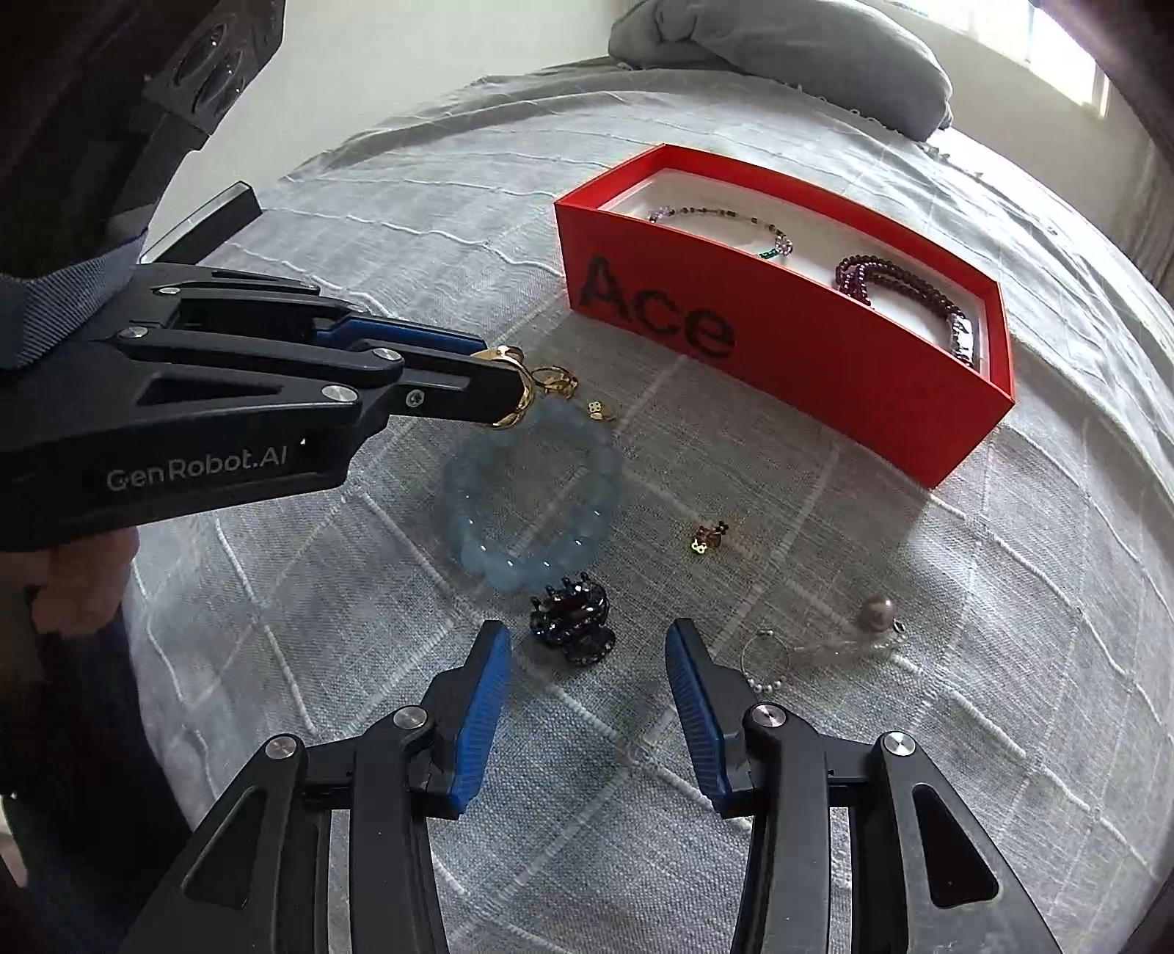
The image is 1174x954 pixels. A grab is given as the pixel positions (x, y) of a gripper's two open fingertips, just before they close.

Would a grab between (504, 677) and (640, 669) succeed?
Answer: No

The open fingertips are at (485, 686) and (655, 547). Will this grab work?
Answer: No

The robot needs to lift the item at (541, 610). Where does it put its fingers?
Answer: [[508, 627], [637, 610]]

